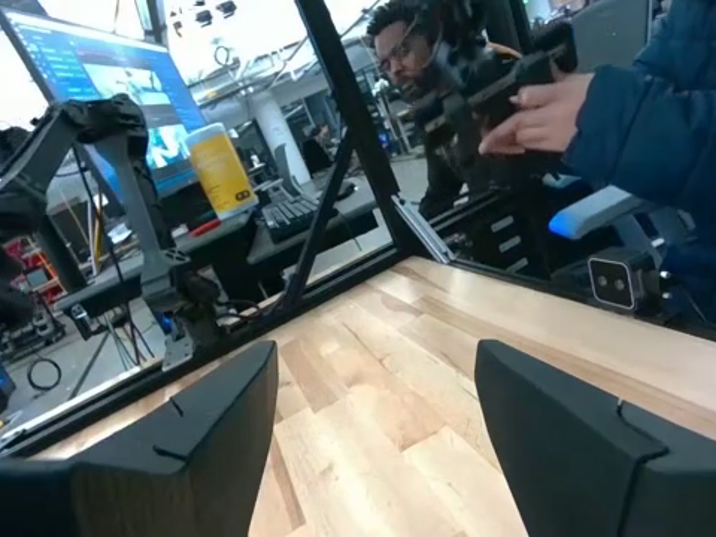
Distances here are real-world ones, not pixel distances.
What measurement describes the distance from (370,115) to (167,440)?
0.761m

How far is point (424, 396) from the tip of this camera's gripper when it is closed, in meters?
0.347

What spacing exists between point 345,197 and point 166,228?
561 millimetres

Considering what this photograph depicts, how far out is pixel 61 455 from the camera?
0.637 metres

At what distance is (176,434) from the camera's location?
0.203 ft

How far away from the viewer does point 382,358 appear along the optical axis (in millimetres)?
537

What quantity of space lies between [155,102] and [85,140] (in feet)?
2.105

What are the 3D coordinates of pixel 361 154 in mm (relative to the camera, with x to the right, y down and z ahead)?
(5, -184, 785)

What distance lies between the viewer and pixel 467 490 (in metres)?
0.321

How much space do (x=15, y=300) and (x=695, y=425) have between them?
523mm

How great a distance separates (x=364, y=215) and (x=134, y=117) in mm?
543

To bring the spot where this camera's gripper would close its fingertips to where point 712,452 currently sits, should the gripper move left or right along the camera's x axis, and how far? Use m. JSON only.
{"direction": "right", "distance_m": 0.039}

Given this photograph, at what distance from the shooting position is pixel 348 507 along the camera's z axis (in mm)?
347

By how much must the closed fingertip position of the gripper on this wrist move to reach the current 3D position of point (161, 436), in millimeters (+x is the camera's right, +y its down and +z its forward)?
(-30, 2, -48)

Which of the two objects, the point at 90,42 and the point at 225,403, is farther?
the point at 90,42

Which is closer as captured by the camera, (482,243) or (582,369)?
(582,369)

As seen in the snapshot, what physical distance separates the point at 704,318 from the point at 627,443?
1.316ft

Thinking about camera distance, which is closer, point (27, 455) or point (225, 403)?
point (225, 403)

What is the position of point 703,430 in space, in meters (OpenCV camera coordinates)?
(0.207, 0.097, 0.296)

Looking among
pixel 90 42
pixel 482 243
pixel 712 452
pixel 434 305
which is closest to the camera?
pixel 712 452

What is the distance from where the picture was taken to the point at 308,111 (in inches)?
157.53

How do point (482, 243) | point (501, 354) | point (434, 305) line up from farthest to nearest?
point (482, 243) > point (434, 305) > point (501, 354)

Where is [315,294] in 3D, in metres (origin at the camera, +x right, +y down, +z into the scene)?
(-0.071, 0.043, 0.789)

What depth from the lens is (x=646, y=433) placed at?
0.065m

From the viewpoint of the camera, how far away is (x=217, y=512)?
0.066 metres

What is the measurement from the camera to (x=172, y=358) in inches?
29.85

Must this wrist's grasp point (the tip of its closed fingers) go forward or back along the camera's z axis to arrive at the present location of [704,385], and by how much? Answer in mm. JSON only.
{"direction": "forward", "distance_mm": 216}
